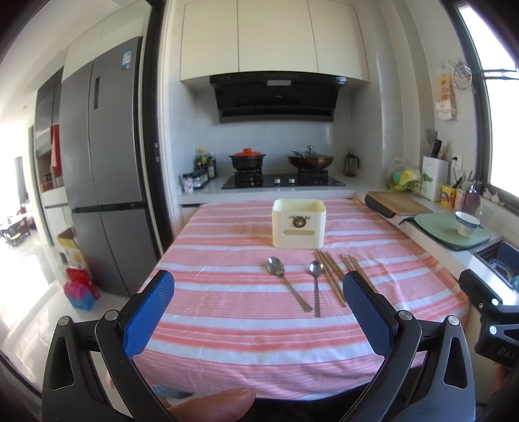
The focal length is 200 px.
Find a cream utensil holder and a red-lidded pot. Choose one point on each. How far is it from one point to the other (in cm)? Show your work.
Cream utensil holder: pixel (298, 220), depth ≈ 57.9 cm
Red-lidded pot: pixel (247, 160), depth ≈ 124.6 cm
Gap across the image ≈ 40.5 cm
Depth gap = 124.6 - 57.9 = 66.7 cm
Distance = sqrt(gap across the image^2 + depth gap^2) = sqrt(40.5^2 + 66.7^2) = 78.0 cm
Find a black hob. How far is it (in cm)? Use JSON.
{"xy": [244, 179], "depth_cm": 129.3}
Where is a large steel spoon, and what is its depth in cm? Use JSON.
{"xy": [276, 268], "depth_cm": 50.6}
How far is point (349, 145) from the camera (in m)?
1.51
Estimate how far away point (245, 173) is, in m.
1.30
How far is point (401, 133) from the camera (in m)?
1.00
